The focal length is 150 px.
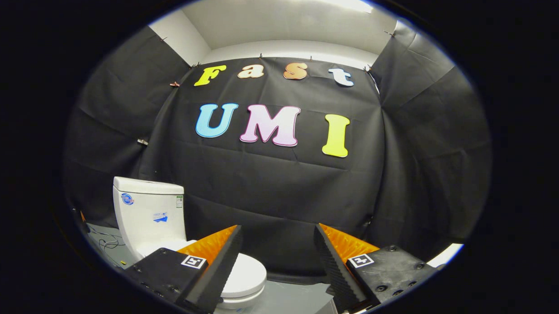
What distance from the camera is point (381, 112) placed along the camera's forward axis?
2.812 ft

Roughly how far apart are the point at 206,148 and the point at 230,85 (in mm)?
687

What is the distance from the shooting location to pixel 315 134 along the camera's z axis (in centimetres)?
87.8

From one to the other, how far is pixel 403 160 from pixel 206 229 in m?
1.300

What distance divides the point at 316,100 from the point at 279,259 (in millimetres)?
1209

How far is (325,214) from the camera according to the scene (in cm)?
73.1

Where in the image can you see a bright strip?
(448, 254)

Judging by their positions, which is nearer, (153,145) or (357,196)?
(357,196)

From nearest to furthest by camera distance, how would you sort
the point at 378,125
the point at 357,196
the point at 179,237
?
the point at 179,237 → the point at 357,196 → the point at 378,125

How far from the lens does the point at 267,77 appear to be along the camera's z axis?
43.20 inches

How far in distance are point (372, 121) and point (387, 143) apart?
20.6cm

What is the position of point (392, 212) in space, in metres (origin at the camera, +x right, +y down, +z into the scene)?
(0.621, 0.337, 0.575)

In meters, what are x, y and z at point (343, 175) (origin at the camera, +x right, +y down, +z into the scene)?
(0.365, 0.115, 0.784)

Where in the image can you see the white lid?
(248, 273)

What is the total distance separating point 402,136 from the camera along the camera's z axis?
0.662 m

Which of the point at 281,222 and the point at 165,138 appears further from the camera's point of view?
the point at 165,138

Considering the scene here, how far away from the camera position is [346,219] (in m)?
0.705

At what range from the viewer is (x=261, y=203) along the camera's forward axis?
78.6 cm

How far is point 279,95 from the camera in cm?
100.9
